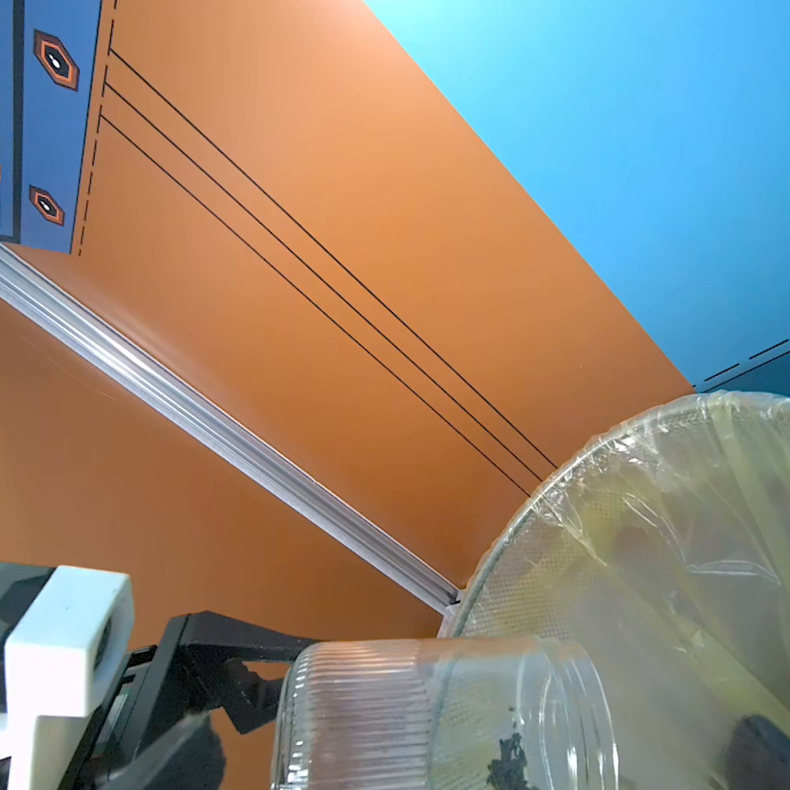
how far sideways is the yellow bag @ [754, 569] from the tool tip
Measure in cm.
right by 16.9

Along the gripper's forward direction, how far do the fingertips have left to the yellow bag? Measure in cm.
19.1

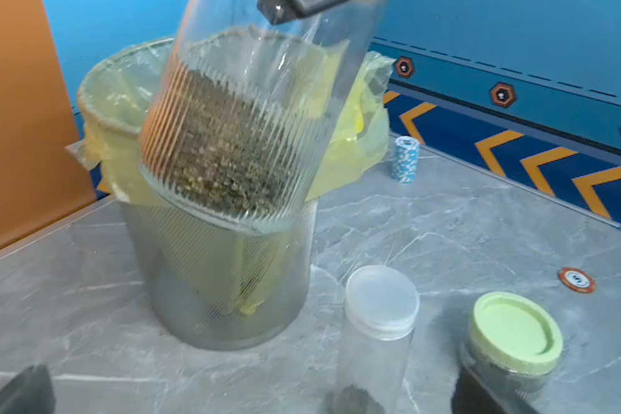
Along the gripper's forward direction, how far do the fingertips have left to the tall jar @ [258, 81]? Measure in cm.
8.1

